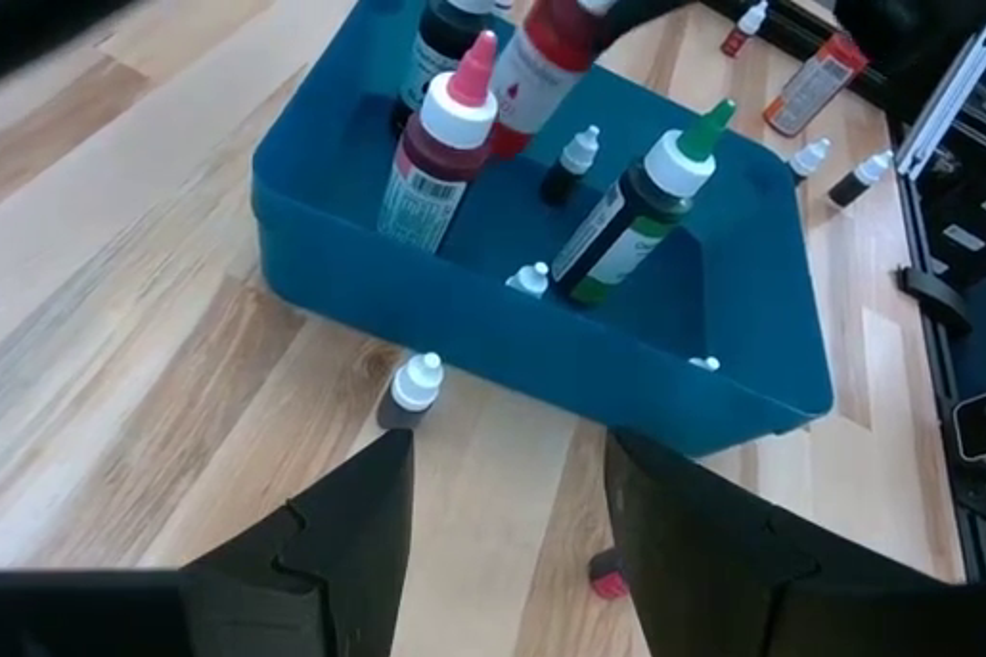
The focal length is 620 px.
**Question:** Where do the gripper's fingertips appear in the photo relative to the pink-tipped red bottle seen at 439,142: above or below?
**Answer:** Below.

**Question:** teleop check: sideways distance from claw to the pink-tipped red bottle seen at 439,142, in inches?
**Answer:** 0.7 in left.

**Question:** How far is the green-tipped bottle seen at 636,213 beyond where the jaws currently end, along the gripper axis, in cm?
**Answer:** 18.5 cm.

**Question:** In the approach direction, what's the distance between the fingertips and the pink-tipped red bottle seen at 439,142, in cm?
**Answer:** 15.1 cm.

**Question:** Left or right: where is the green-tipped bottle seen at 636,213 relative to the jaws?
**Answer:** Right.

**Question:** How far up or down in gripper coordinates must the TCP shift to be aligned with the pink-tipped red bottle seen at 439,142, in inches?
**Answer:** 1.9 in up.

